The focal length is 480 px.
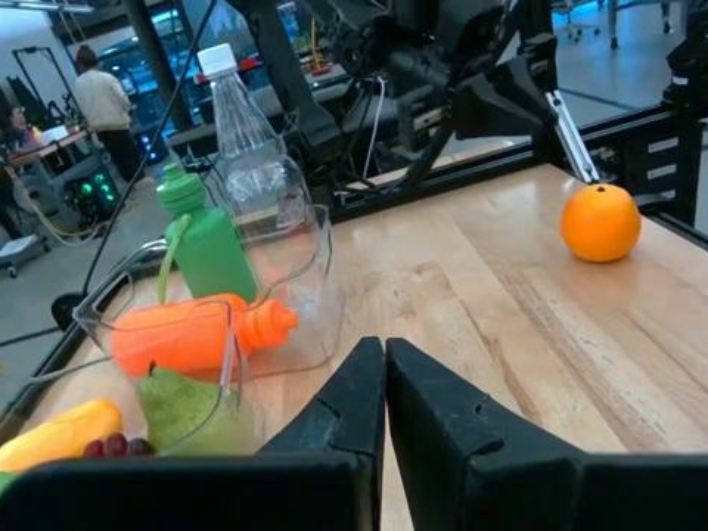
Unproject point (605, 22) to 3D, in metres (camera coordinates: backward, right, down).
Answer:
(-5.049, 2.621, -2.530)

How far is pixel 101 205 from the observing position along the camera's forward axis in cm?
435.3

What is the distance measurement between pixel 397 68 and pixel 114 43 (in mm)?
5113

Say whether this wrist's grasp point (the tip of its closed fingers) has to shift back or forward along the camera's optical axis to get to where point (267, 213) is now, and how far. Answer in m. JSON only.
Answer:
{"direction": "forward", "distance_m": 0.349}

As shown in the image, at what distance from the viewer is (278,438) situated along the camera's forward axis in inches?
2.43

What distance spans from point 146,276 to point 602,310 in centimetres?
66.2

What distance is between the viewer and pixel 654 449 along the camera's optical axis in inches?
12.05

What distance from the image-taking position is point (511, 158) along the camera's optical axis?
0.761 m

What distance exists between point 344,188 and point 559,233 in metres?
0.366

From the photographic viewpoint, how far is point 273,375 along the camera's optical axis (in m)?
0.467

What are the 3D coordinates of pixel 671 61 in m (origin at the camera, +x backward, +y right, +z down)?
(-0.739, 0.484, -0.311)

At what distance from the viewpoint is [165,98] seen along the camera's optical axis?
3.751ft

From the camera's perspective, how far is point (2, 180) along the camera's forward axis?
12.980 ft

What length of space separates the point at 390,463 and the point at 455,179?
50.5cm

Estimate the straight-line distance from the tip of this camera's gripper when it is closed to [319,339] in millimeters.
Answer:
372

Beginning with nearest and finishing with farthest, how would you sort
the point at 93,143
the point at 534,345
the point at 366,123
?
the point at 534,345, the point at 366,123, the point at 93,143

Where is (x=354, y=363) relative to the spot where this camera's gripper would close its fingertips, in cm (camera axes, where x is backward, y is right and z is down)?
(1.8, -0.6, -0.1)

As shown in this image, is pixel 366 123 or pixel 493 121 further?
pixel 366 123

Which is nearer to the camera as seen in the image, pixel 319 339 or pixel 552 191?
pixel 319 339

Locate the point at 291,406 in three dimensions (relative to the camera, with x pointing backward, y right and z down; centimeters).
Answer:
(-42.1, -5.6, 12.5)

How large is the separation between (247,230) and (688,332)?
391 mm

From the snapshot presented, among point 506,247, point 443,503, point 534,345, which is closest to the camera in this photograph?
point 443,503

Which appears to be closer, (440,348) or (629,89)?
(440,348)

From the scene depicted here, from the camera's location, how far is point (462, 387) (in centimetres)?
8.0

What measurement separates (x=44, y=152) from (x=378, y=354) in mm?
4860

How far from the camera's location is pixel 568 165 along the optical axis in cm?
71.2

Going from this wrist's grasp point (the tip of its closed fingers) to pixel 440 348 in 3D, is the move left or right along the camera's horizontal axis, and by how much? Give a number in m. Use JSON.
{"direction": "right", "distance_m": 0.072}
